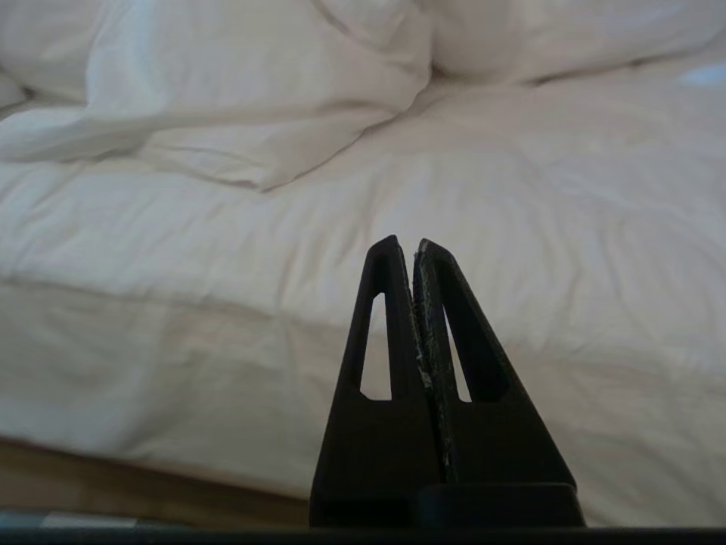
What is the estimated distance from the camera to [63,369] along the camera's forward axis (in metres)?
0.469

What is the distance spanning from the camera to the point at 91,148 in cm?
47.6

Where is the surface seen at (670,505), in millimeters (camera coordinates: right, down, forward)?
(239, 181, 371)

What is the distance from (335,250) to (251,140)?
0.439 feet

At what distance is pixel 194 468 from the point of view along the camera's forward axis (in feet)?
1.651

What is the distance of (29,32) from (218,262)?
358 mm

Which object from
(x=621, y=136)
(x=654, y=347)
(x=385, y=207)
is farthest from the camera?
(x=621, y=136)

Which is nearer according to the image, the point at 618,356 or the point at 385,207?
the point at 618,356

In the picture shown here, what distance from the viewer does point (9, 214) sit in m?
0.438

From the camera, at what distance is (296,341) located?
0.387 m

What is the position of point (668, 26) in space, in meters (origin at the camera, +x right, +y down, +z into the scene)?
(0.460, -0.371, 0.722)

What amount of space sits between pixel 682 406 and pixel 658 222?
16.3 cm

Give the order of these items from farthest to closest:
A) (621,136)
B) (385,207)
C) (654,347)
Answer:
(621,136) > (385,207) > (654,347)

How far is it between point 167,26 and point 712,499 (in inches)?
24.09

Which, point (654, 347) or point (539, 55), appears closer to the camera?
point (654, 347)

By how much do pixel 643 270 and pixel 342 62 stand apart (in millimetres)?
329

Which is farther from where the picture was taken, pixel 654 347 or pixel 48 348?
pixel 48 348

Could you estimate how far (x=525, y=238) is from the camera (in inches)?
15.64

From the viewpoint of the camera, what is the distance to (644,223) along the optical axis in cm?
40.9

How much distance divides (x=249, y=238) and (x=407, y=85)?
260 mm

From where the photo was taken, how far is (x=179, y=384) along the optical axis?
17.24 inches

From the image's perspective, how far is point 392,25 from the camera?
0.489 m

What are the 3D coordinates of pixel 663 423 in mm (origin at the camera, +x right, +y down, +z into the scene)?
(209, 105, 334)
